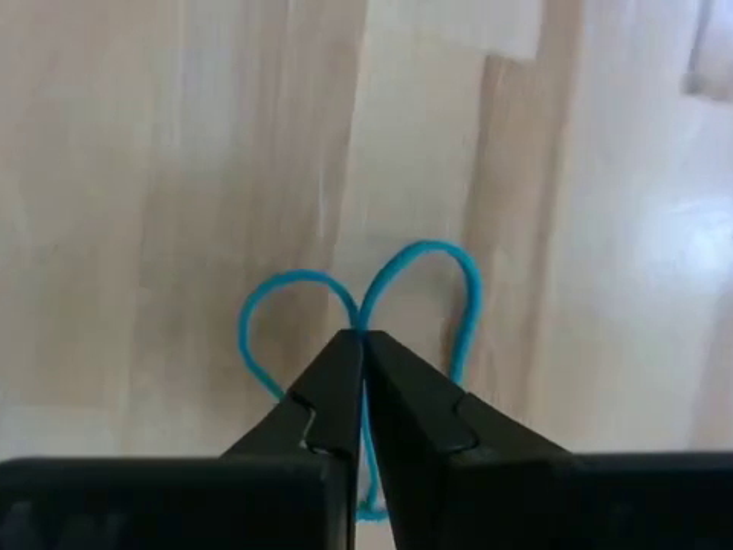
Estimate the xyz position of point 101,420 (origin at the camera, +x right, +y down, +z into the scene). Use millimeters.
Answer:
(-60, 33, 108)

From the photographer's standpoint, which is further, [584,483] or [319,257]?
[319,257]

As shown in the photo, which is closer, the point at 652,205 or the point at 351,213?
the point at 351,213

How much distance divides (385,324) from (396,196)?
1.23 inches

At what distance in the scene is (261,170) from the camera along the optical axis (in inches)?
4.35

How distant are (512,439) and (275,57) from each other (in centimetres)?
9.0

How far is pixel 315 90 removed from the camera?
11.1 cm

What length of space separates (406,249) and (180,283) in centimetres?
5.4

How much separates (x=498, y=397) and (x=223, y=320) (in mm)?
74

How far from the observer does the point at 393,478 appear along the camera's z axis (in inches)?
3.35

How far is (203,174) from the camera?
0.11 m

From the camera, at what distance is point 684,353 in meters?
0.15

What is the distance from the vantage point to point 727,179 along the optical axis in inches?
5.64

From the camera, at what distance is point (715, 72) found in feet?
0.45

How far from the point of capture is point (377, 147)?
0.12m

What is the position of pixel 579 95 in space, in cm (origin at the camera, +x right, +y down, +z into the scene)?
(5.3, -4.5, 12.9)

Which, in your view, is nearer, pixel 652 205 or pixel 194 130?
pixel 194 130

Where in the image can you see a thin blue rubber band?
(428, 260)
